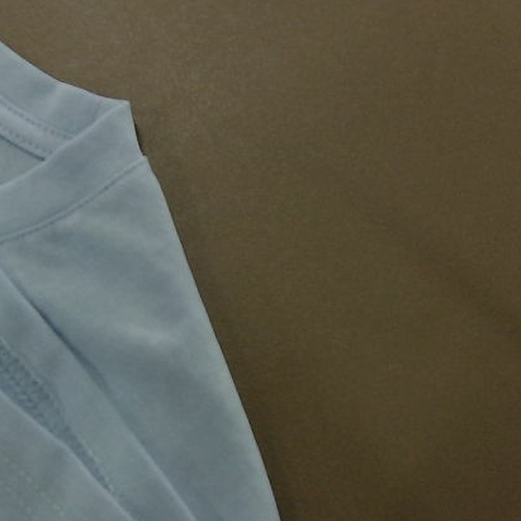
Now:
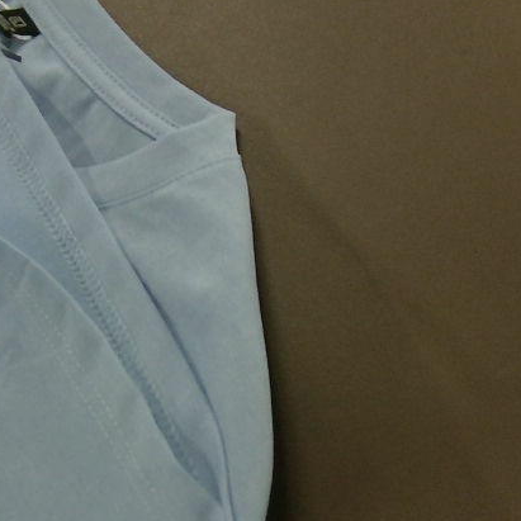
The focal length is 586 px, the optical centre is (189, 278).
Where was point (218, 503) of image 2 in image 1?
out of view
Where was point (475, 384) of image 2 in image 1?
out of view
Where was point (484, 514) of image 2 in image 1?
out of view
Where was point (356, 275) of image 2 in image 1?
[405, 458]
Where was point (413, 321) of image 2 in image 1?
out of view
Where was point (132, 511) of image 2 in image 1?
out of view
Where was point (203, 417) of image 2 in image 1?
out of view
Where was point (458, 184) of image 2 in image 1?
out of view
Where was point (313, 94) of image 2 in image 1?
[336, 213]
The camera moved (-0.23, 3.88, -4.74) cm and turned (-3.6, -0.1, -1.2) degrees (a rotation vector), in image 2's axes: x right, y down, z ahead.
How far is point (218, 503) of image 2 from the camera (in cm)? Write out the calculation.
In image 1: out of view, so can't triangulate
Depth by eye ≈ 17.9 cm
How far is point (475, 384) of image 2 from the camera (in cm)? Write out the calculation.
In image 1: out of view, so can't triangulate
Depth by eye ≈ 19.0 cm
